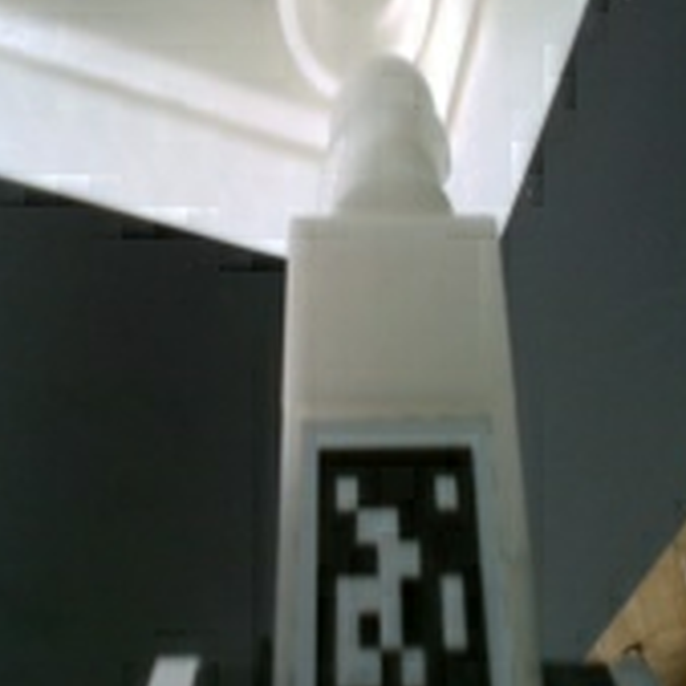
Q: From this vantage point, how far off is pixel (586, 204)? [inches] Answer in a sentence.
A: The distance from the camera to pixel (586, 204) comes out to 8.1 inches.
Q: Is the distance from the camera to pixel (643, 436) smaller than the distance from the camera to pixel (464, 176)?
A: No
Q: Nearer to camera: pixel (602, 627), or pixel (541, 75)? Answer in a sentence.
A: Between pixel (541, 75) and pixel (602, 627), the nearer to the camera turns out to be pixel (541, 75).
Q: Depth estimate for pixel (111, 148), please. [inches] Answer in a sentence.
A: The camera sees pixel (111, 148) at a depth of 6.1 inches.
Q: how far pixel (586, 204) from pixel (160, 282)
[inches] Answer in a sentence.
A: A string stretched from pixel (586, 204) to pixel (160, 282) would measure 5.5 inches.
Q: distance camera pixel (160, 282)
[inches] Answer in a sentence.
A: The camera depth at pixel (160, 282) is 8.5 inches.
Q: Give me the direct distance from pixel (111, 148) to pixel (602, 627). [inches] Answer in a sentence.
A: A straight line from pixel (111, 148) to pixel (602, 627) would be 11.5 inches long.
